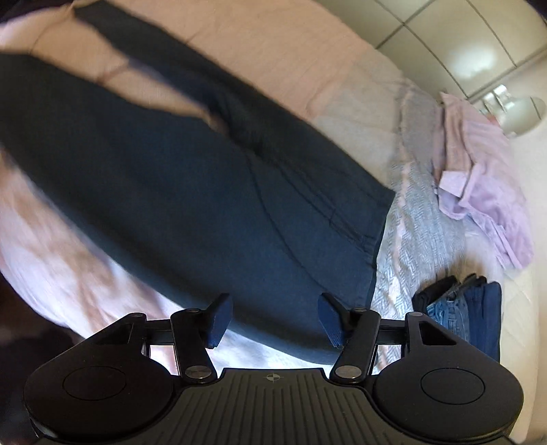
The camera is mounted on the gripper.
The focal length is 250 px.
Input: I'd like the distance from the camera to the spot at (470, 267).
Output: approx. 51.1 centimeters
Input: What's the distance to the spot at (466, 196) from the camera position?
Output: approx. 53.6 centimeters
Input: Say how far the spot at (470, 267) is from the spot at (473, 246).
Output: approx. 7.2 centimeters
Input: Please report the distance between the lens and the spot at (334, 327).
Output: approx. 9.5 centimeters
Input: Is the spot at (332, 309) more in the foreground than the spot at (173, 49)?
Output: yes
Input: How far does the spot at (434, 339) sit from the spot at (466, 196)?
Output: approx. 68.1 centimeters
Input: How far back from the lens is the spot at (434, 339)?
Output: approx. 7.0 centimeters
Input: is the spot at (473, 246) further away than 90 centimeters from cam
Output: no
